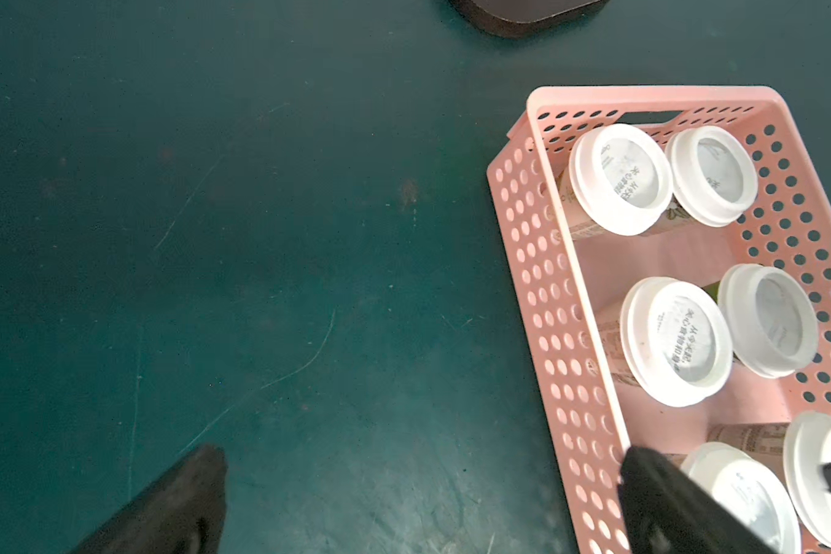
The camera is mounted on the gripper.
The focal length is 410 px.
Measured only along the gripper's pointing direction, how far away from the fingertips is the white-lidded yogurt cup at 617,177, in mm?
Roughly 201 millimeters ahead of the tips.
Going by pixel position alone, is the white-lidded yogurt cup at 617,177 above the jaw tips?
Yes.
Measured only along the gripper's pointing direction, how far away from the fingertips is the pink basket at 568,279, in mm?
Roughly 147 millimeters ahead of the tips.
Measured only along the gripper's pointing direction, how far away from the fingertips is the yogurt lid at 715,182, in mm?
Roughly 222 millimeters ahead of the tips.
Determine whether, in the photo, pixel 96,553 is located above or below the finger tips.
In the photo, pixel 96,553 is below the finger tips.
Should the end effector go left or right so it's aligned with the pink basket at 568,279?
For the pink basket at 568,279, it's right.
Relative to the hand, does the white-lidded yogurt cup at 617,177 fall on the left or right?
I'm going with right.
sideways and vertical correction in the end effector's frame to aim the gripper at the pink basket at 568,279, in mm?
Move 85 millimeters to the right and 43 millimeters down.
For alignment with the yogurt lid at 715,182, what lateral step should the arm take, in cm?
About 21.1 centimeters to the right, I think.
